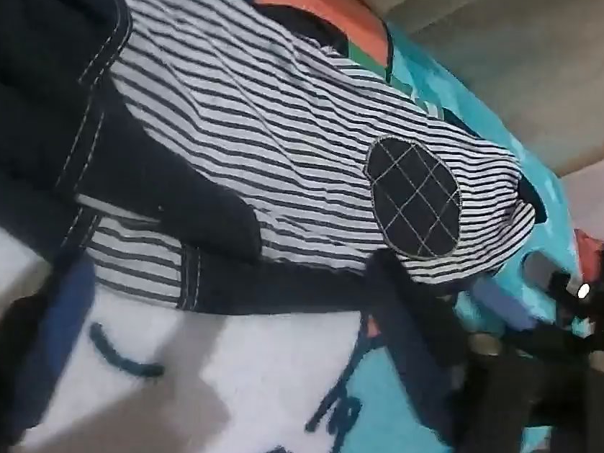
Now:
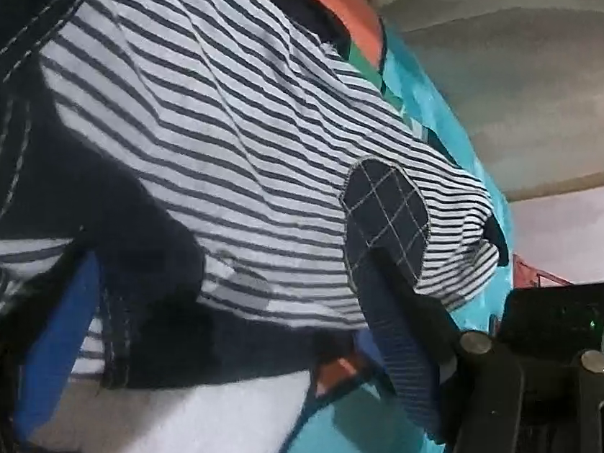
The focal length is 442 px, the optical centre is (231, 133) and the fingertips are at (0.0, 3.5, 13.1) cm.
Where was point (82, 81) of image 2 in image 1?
[141, 87]
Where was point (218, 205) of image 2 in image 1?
[256, 174]
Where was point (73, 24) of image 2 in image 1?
[128, 48]
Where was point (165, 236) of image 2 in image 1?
[218, 197]
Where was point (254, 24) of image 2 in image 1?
[261, 39]
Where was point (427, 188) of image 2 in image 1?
[452, 159]
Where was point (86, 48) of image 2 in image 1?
[140, 64]
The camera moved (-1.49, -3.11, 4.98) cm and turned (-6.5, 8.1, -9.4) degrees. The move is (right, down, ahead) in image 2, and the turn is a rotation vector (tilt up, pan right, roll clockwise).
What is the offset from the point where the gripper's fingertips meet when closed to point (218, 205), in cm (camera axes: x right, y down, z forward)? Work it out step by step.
Same point in image 1: (256, 174)
Lens distortion: small
Without the rotation = (256, 174) rotated by (6.5, -8.1, 9.4) degrees = (191, 122)
Shift in y = 122 - 205 = -83 px
Pixels from centre = 122 - 133 = -11 px
Depth = (focal length × move down - pixels from centre × move ahead) / shift = (442 × (-3.11) - (-11) × 4.98) / (-83) = (-1374.62 - (-54.78)) / (-83) = -1319.84 / (-83) = 15.9 cm
Right of the camera = (x - centre x) × depth / focal length = (218 - 231) × 15.9 / 442 = -0.5 cm
Down from the camera = (y - centre y) × depth / focal length = (205 - 133) × 15.9 / 442 = 2.6 cm
Offset = (right, down, depth) - fingertips = (-0.5, 2.6, 15.9) - (0.0, 3.5, 13.1) = (-0.5, -0.9, 2.8) cm
Between the fingers? no
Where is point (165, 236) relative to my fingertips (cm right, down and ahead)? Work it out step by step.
Same point in image 1: (218, 197)
Lens distortion: small
Without the rotation = (218, 197) rotated by (6.5, -8.1, 9.4) degrees = (149, 139)
Shift in y = 139 - 236 = -97 px
Pixels from centre = 139 - 133 = 6 px
Depth = (focal length × move down - pixels from centre × move ahead) / shift = (442 × (-3.11) - 6 × 4.98) / (-97) = (-1374.62 - 29.88) / (-97) = -1404.5 / (-97) = 14.5 cm
Right of the camera ≈ -2.2 cm
Down from the camera ≈ 3.5 cm
Offset = (right, down, depth) - fingertips = (-2.2, 3.5, 14.5) - (0.0, 3.5, 13.1) = (-2.2, 0.0, 1.4) cm
Between the fingers? maybe
